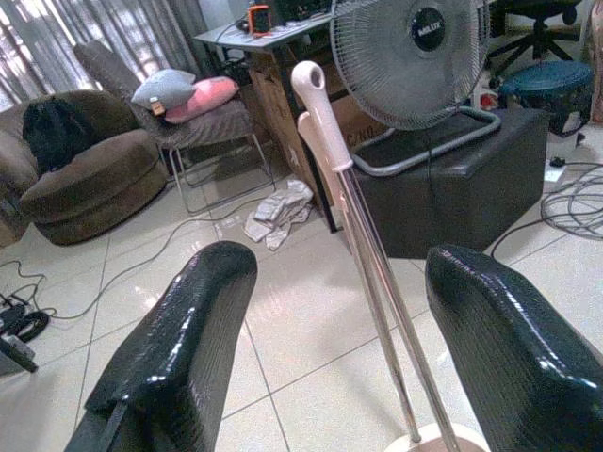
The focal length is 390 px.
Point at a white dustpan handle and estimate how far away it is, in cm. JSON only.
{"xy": [308, 75], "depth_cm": 34.8}
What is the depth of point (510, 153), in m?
1.022
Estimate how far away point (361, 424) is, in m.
0.851
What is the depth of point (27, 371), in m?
1.276
